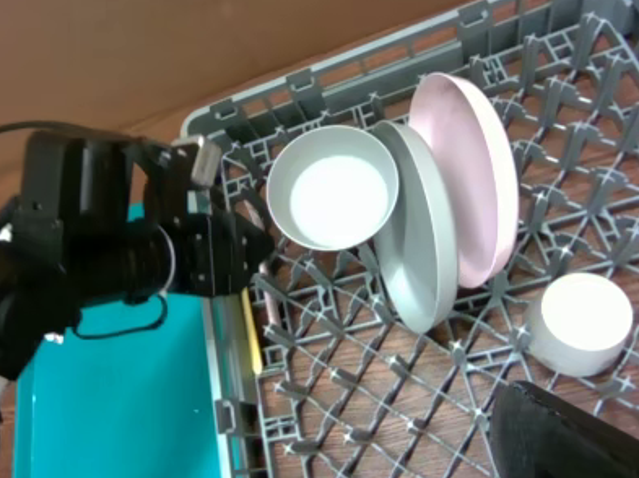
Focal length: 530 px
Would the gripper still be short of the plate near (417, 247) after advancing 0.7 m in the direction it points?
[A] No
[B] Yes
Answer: A
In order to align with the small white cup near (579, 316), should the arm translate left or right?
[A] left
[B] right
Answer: B
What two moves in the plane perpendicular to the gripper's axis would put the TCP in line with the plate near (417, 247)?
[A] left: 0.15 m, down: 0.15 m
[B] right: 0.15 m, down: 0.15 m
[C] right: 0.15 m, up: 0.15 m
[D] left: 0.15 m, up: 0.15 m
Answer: B
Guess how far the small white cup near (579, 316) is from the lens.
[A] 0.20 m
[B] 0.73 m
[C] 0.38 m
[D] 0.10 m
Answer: C
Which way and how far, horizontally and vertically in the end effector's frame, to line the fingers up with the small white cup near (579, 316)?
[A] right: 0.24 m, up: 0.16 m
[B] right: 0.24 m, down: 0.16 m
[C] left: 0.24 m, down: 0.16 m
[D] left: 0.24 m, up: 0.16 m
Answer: B
